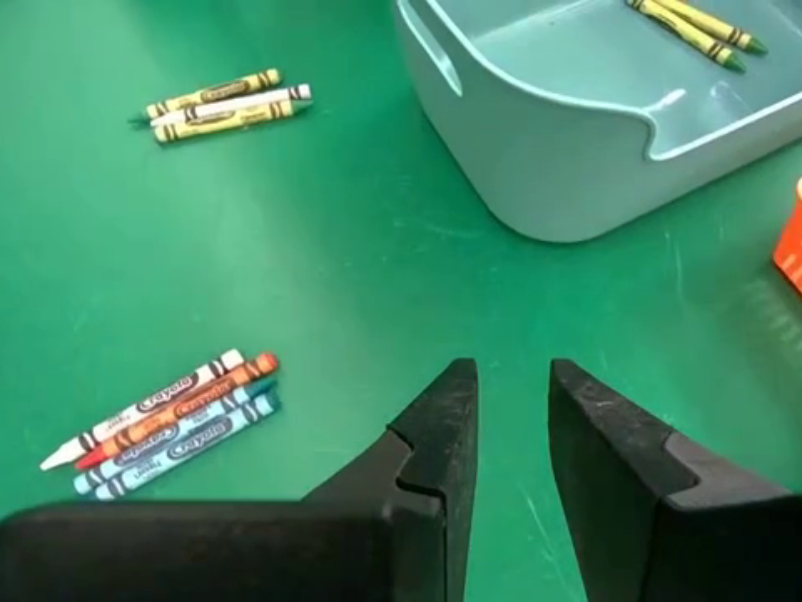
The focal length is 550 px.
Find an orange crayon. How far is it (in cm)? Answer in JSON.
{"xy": [261, 367], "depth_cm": 24.9}
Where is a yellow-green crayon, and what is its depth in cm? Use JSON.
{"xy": [714, 49], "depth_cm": 32.7}
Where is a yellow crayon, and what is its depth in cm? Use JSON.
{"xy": [271, 111], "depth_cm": 31.5}
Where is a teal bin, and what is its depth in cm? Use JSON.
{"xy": [592, 119], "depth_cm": 17.1}
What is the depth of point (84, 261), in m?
0.280
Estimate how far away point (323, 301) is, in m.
0.269
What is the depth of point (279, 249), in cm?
28.2
